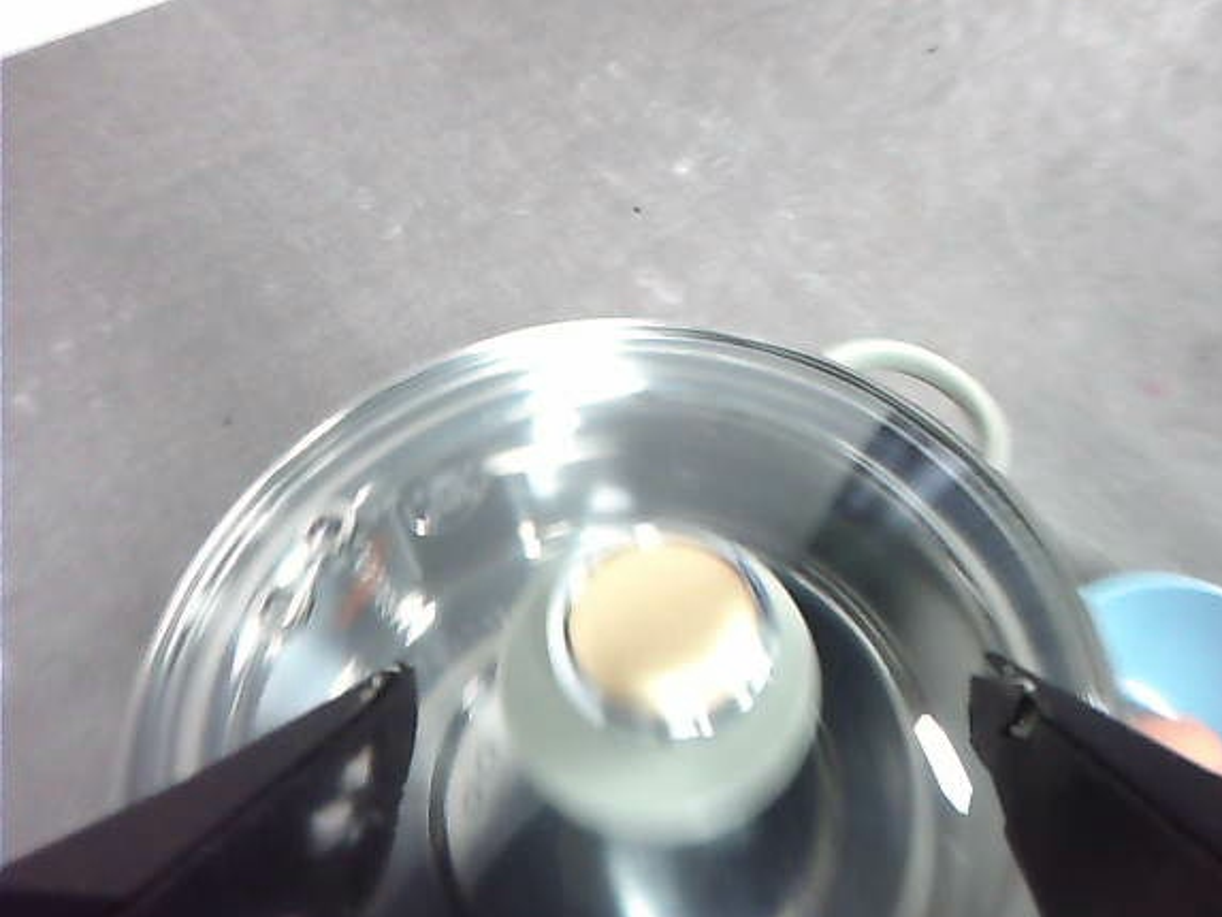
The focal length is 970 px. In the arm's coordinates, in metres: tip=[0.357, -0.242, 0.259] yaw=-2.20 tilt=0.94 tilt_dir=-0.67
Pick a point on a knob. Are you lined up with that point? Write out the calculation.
Knob: pixel (662, 679)
Going straight down, the gripper lands at: (680, 838)
Gap right in the image ≈ -0.004 m
Gap up in the image ≈ 0.023 m
Image right, in the arm's axes = (cos(yaw), sin(yaw)) = (cos(-2.20), sin(-2.20)) = (-0.589, -0.808)
Image up, in the arm's axes = (-sin(yaw), cos(yaw)) = (0.808, -0.589)
Move = gap right * image right + gap up * image up = -0.004 * (-0.589, -0.808) + 0.023 * (0.808, -0.589) = (0.021, -0.010) m
Goal = tip + move = (0.357, -0.242) + (0.021, -0.010) = (0.378, -0.252) m
Length of the move = sqrt(0.021^2 + (-0.010)^2) = 0.023 m
Lined up (within 0.02 m)? 0.023 >= 0.02, so no
